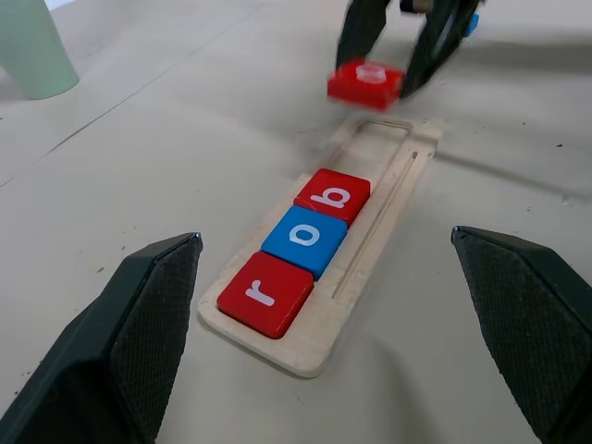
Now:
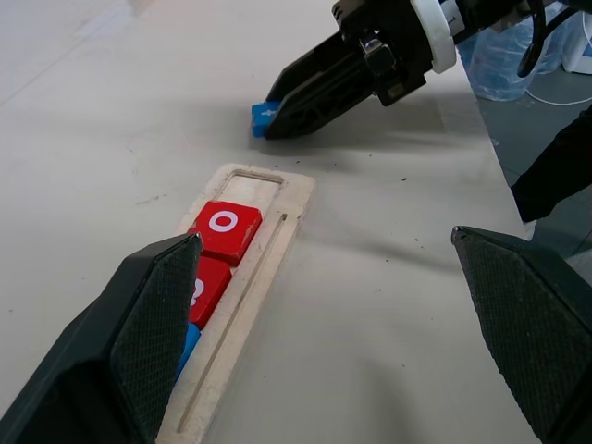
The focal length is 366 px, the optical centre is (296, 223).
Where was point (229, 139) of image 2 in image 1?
hidden
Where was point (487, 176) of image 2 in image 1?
out of view
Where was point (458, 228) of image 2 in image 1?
on the gripper
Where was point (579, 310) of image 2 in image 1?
on the gripper
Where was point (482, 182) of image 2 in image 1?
out of view
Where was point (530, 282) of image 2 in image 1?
on the gripper
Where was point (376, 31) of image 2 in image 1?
out of view
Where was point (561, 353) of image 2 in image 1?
on the gripper
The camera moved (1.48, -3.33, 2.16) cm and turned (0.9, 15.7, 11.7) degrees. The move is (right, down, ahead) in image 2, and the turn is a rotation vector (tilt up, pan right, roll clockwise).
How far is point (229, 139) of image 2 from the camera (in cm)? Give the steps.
Same point in image 1: hidden, so can't triangulate
Depth ~ 24.8 cm
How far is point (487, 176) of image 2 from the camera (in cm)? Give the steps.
Same point in image 1: out of view, so can't triangulate
Depth ~ 20.9 cm
